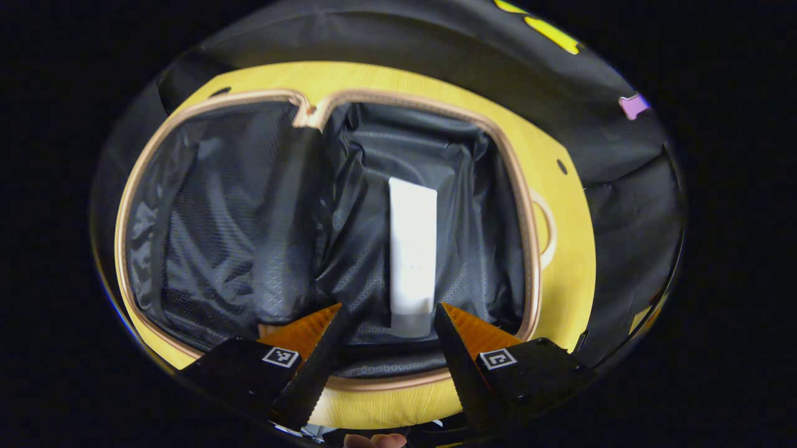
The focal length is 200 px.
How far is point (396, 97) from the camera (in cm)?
16.7
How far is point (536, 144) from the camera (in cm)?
35.0
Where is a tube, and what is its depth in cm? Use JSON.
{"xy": [413, 198], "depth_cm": 19.7}
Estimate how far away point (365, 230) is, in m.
0.182
